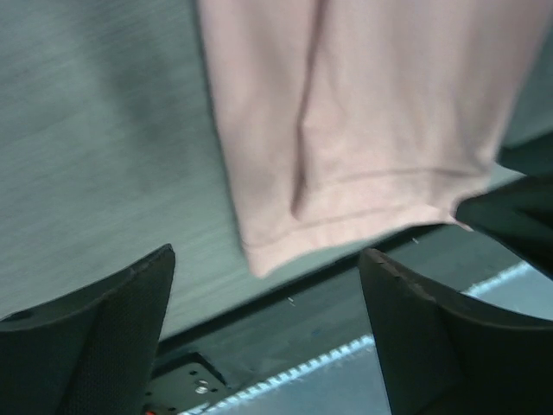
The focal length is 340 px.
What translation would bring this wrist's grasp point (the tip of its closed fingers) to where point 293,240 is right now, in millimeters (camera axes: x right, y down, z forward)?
(13, 1, 59)

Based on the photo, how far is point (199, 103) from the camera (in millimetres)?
153

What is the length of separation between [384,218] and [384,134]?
0.060 meters

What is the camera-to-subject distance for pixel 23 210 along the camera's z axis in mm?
159

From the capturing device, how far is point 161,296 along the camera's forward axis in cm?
13.0

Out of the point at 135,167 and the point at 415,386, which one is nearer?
the point at 415,386

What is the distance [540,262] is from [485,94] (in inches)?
3.89

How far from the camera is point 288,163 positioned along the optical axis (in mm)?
180

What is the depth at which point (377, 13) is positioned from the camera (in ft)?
0.496

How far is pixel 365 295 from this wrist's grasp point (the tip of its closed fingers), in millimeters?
44

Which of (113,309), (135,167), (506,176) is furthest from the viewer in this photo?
(506,176)

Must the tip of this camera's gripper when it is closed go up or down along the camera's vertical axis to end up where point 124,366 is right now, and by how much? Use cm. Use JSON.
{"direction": "down", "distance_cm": 2.7}

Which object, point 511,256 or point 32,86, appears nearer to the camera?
point 32,86

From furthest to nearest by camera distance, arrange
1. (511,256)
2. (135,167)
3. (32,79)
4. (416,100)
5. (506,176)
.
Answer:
(511,256)
(506,176)
(416,100)
(135,167)
(32,79)

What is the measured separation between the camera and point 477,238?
28.4 cm

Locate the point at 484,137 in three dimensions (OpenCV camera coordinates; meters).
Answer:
(0.129, -0.044, 0.209)

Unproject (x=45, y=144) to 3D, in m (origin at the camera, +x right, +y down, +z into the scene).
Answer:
(-0.100, -0.028, 0.144)

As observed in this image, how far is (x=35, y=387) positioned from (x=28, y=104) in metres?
0.118

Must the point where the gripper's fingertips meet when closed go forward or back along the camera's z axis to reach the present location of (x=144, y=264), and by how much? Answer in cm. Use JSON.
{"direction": "back", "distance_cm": 3.0}

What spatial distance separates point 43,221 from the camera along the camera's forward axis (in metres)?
0.165

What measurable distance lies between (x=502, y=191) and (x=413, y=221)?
0.070 meters

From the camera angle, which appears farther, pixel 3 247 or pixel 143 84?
pixel 3 247

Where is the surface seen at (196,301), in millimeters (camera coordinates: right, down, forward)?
(-56, 63, 233)

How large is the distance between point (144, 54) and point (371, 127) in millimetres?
117

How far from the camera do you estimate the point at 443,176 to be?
0.693 ft

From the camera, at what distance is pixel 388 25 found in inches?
6.14

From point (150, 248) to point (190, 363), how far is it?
0.126m
